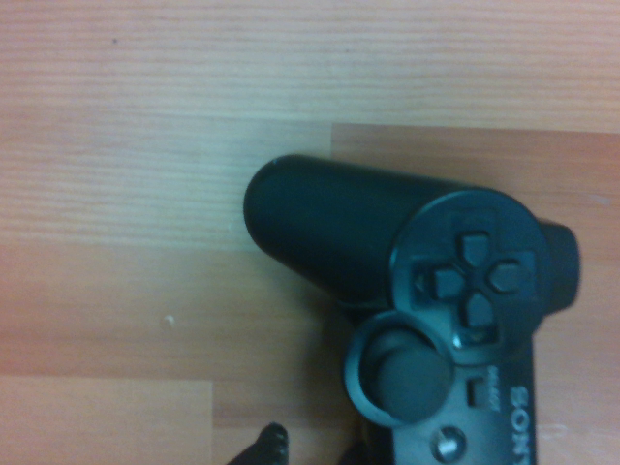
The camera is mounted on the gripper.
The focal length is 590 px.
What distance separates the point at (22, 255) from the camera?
7.6 in

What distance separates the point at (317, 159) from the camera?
7.0 in

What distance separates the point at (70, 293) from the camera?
7.7 in

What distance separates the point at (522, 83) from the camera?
7.6 in

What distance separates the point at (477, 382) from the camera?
5.4 in

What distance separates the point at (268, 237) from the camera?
6.8 in

